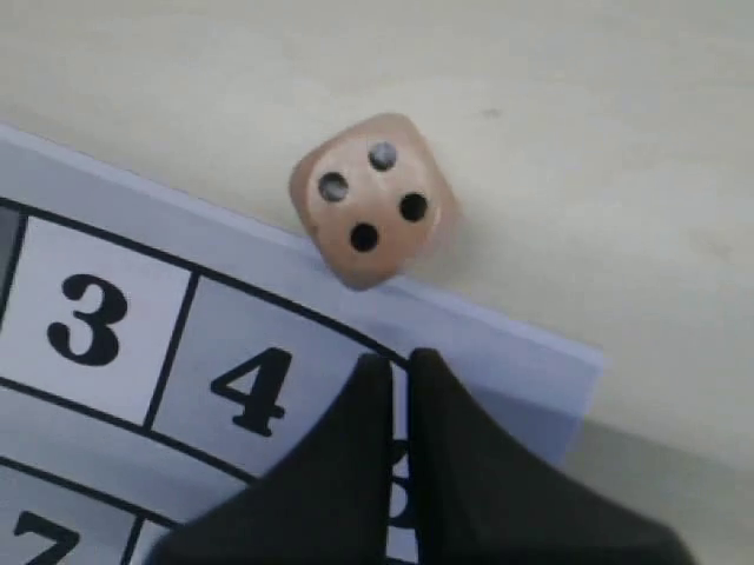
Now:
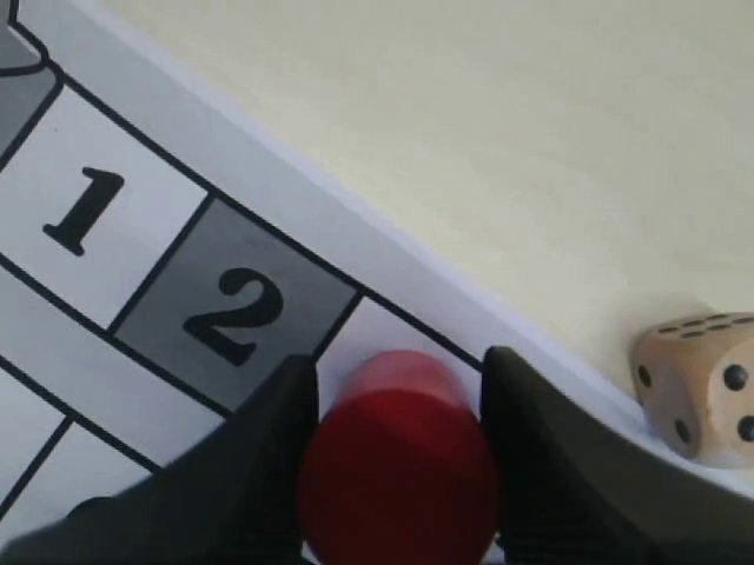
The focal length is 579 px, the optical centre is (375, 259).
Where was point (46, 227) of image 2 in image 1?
out of view
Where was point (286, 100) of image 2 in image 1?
out of view
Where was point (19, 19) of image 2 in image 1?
out of view
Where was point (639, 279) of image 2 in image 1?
[303, 120]
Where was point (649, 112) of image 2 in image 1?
out of view
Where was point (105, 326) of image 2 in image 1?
out of view
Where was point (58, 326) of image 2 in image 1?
out of view
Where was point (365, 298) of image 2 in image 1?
[34, 218]
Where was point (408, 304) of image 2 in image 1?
[77, 212]
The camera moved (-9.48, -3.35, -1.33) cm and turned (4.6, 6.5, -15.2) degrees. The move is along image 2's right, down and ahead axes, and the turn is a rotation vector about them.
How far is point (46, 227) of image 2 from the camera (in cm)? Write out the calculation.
Same point in image 1: out of view, so can't triangulate
Depth by eye: about 14.9 cm
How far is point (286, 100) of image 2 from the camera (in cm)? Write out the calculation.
Same point in image 1: out of view, so can't triangulate
Depth by eye: about 15.2 cm
